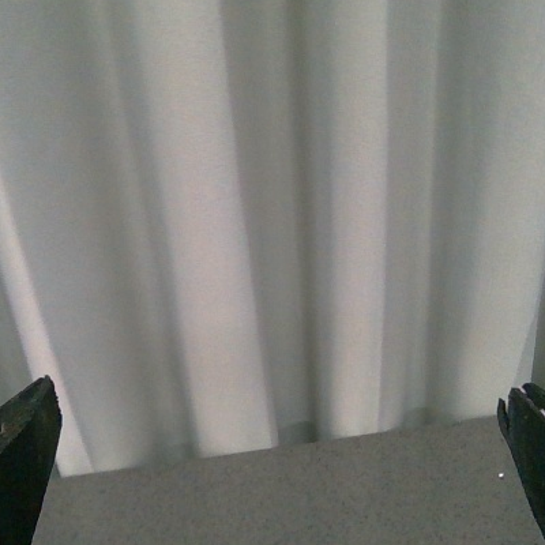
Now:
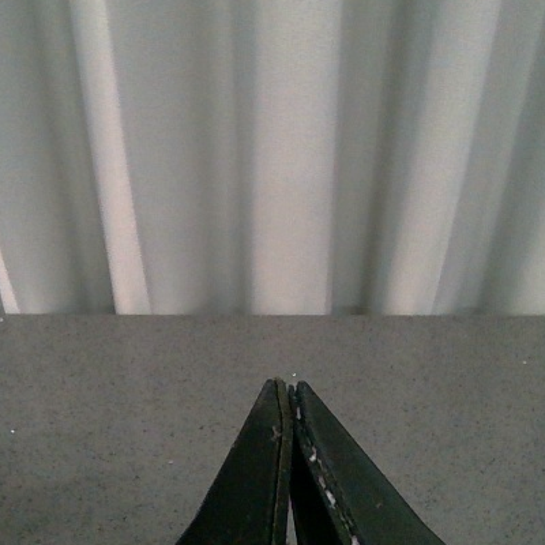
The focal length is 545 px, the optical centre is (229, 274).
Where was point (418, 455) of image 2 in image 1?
out of view
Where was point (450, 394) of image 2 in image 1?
[404, 530]
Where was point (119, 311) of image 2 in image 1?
[61, 473]
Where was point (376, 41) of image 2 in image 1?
[279, 186]
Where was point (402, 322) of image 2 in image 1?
[350, 445]
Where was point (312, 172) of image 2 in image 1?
[235, 316]
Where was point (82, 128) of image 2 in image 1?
[0, 298]
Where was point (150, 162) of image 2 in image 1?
[71, 329]
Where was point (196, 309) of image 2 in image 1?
[141, 458]
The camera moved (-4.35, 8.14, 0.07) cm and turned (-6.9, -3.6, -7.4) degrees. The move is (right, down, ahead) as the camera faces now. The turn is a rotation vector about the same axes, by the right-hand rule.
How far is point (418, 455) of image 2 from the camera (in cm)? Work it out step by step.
Same point in image 1: out of view, so can't triangulate
Estimated depth ≈ 44.1 cm
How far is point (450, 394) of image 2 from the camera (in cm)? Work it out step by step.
Same point in image 1: (404, 530)
Lens distortion: small
Without the rotation = (404, 530) rotated by (6.9, 3.6, 7.4) degrees = (403, 480)
Parallax in y = 480 - 394 = 86 px
Pixels from centre = 480 - 274 = 206 px
Depth = (focal length * move down - pixels from centre * move ahead) / parallax = (545 * 8.14 - 206 * 0.07) / 86 = (4436.3 - 14.42) / 86 = 4421.88 / 86 = 51.4 cm
